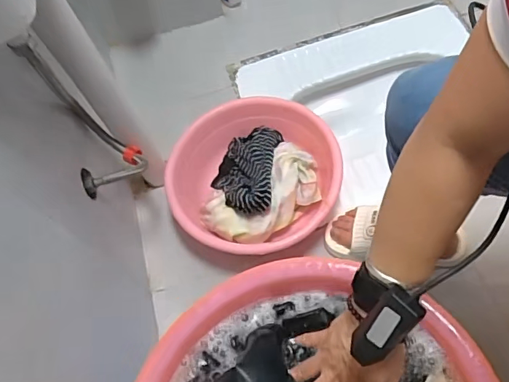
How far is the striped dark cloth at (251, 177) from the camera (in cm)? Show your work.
Edges: (259, 126), (242, 216)
Real size ≈ 16.5 cm
Size in pixels = √((259 - 242)² + (216 - 126)²) = 92 px
Focal length ≈ 480 px
Depth = focal length × real size / size in pixels = 480 × 16.5 / 92 = 86.1 cm
